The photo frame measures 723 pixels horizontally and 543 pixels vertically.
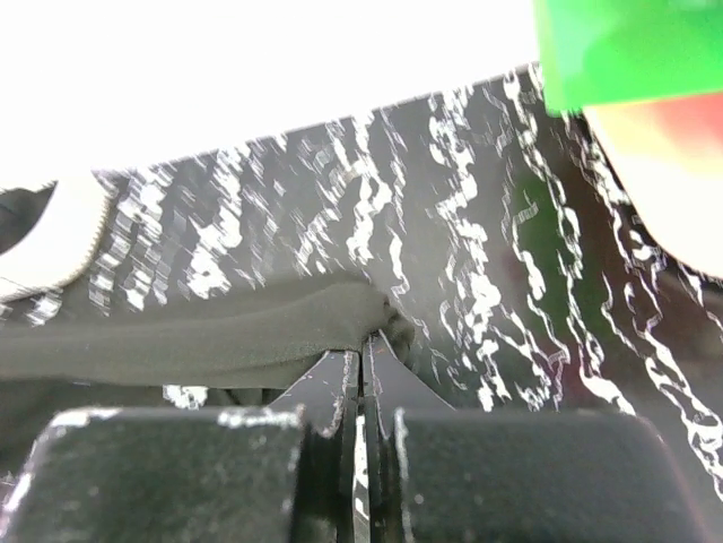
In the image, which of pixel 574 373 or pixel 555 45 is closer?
pixel 555 45

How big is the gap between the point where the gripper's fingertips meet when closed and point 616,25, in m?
0.33

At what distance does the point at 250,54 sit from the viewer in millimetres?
599

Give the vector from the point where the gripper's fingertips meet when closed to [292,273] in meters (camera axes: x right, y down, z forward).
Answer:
(-0.090, -0.023, 0.399)

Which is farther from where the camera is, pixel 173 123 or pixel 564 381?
pixel 173 123

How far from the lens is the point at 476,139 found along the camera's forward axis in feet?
1.93

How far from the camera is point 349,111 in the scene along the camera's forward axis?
68.6 cm

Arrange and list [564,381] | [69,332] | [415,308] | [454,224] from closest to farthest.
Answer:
1. [564,381]
2. [415,308]
3. [454,224]
4. [69,332]

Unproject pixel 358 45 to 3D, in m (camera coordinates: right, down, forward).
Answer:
(-0.010, -0.312, 0.596)

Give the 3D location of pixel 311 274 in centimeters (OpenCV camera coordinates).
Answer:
(-6.7, -0.2, 54.0)

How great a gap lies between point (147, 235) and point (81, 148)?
20.8 centimetres

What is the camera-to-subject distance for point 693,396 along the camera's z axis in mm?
366

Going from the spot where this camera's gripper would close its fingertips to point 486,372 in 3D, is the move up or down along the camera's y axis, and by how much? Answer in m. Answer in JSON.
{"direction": "down", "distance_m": 0.072}

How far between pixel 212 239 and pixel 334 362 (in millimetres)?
557

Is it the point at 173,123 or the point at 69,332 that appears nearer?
the point at 69,332

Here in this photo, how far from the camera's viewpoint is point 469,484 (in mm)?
34

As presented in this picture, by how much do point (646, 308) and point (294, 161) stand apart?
491 mm

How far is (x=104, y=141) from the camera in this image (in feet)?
2.33

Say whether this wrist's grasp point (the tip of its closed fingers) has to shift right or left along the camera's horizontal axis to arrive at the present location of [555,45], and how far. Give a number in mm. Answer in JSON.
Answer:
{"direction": "right", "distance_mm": 144}

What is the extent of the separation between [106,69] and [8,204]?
283mm

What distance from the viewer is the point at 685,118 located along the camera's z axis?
47.5 cm

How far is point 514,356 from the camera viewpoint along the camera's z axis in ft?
1.39

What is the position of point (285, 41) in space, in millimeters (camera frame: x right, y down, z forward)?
(-108, -313, 586)

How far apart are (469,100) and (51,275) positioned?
644mm

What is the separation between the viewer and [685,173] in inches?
17.63

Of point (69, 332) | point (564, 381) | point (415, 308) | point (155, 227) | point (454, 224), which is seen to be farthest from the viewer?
point (155, 227)

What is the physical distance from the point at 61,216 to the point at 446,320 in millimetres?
541
